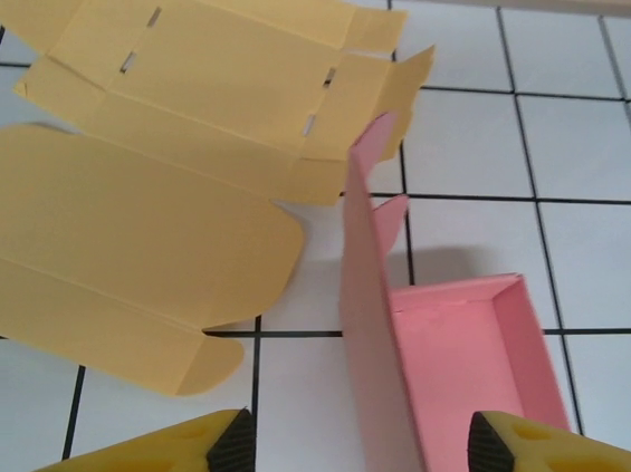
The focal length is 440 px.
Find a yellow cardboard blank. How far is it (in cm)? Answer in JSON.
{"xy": [244, 94], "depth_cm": 32.8}
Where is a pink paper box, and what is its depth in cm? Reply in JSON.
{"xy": [440, 354], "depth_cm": 28.0}
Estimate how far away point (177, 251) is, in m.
0.278
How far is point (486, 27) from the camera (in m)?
0.387
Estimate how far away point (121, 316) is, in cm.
25.4
